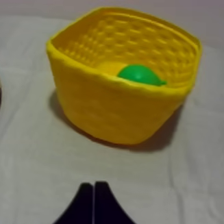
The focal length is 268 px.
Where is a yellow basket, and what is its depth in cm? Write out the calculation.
Pixel: (113, 109)
Edge pixels: (46, 51), (185, 97)
Size in the image = sqrt((185 - 46)**2 + (97 - 51)**2) = 146 px
Physical size ~ 16.2 cm
Distance from the camera = focal length * physical size / size in the image = 268 * 16.2 / 146 = 29.7 cm
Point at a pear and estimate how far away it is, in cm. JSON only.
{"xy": [140, 75], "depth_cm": 38.2}
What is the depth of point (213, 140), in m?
0.382
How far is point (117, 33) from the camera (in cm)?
44.4
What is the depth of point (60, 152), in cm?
32.6
